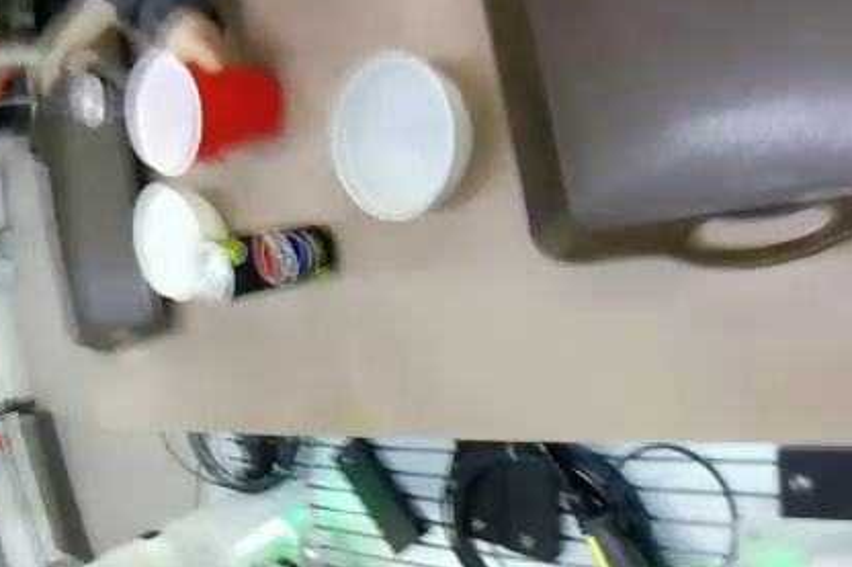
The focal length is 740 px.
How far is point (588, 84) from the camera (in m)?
0.429
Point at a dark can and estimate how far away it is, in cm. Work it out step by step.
Pixel: (244, 265)
Edges: (261, 234), (272, 290)
Size in pixels = sqrt((272 - 261)^2 + (290 - 234)^2) = 57 px
Actual size: about 4.5 cm
Distance from the camera = focal length * actual size / size in pixels = 740 * 4.5 / 57 = 58.4 cm
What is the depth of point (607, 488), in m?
0.671
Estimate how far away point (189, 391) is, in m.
0.827
